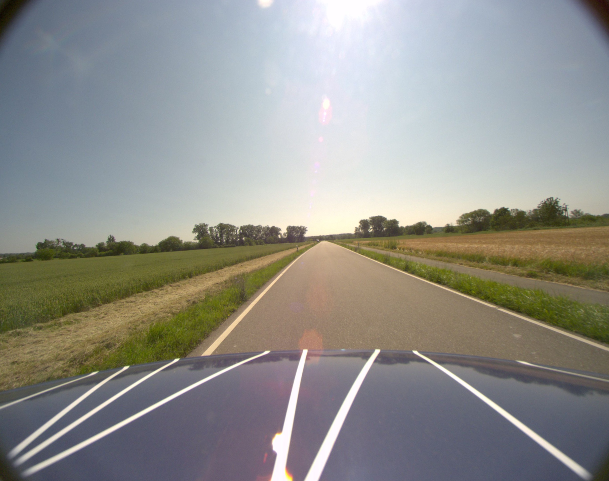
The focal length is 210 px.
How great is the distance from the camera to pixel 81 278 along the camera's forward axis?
54.2 feet

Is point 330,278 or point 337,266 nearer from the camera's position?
point 330,278

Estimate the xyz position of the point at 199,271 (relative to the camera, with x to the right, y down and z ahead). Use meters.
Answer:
(-8.18, 2.19, 16.40)

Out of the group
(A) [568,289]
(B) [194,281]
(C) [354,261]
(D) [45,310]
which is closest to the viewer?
(A) [568,289]

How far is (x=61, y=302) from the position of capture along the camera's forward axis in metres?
8.11

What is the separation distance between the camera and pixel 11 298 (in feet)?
33.5

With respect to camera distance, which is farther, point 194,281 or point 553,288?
point 194,281

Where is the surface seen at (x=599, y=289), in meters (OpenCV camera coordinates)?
(8.64, 1.36, 6.29)

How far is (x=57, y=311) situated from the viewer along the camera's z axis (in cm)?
759

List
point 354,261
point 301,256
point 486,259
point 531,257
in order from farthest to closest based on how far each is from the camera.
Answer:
1. point 301,256
2. point 354,261
3. point 486,259
4. point 531,257

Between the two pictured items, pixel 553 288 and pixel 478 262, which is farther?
pixel 478 262

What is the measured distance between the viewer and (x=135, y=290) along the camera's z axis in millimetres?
10921

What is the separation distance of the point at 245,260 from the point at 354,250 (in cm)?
1310

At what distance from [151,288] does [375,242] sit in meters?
31.7

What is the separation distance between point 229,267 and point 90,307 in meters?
11.9

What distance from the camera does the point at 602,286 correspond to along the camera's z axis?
21.7 feet

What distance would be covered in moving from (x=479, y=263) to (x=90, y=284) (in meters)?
22.3

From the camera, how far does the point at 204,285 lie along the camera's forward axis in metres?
11.9

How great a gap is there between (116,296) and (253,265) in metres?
11.2

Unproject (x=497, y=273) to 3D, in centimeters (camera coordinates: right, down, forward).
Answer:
(856, 138, 957)

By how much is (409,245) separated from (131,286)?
1023 inches

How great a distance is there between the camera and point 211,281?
43.4ft

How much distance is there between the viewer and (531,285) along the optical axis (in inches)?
292
